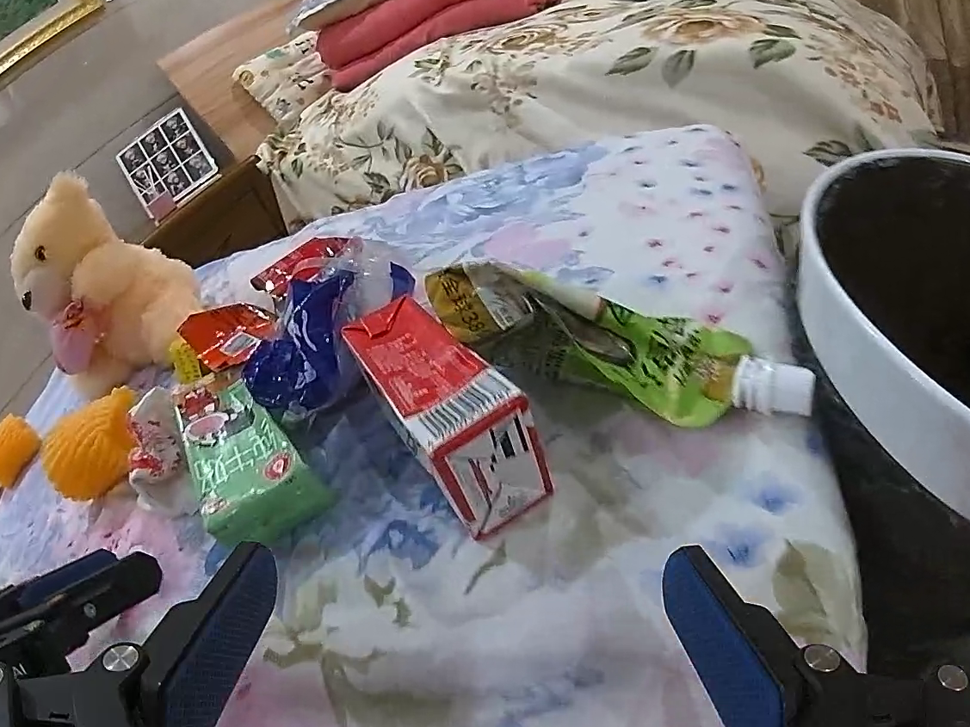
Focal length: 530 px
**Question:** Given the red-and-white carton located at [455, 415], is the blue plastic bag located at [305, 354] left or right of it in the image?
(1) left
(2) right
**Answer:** 1

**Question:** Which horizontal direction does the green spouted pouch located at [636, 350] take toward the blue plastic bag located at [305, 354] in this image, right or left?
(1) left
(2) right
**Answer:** 1

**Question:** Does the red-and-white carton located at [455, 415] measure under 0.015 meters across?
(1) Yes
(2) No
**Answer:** 2

